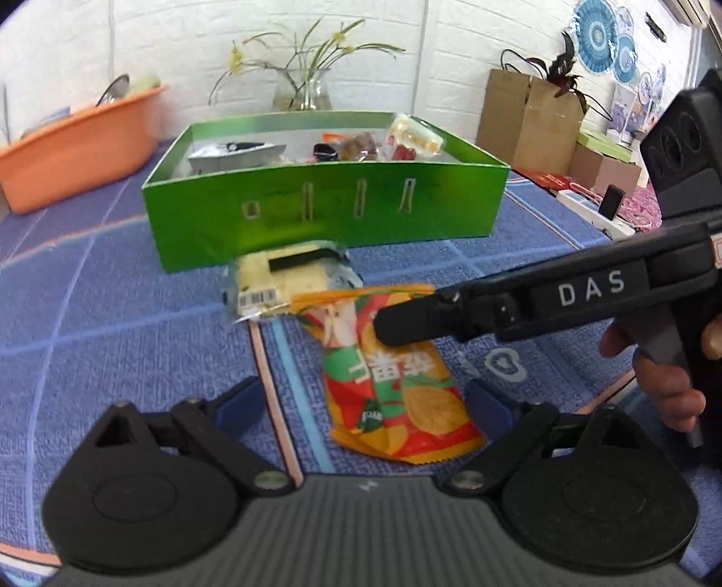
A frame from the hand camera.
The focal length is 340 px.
The estimated depth of pixel [374, 426] from the camera is 13.2 centimetres.
Between the green box at [325, 212] and pixel [238, 361], the more distant from the lens is the green box at [325, 212].
From the green box at [325, 212] to pixel [238, 361] it is 11.7 centimetres.
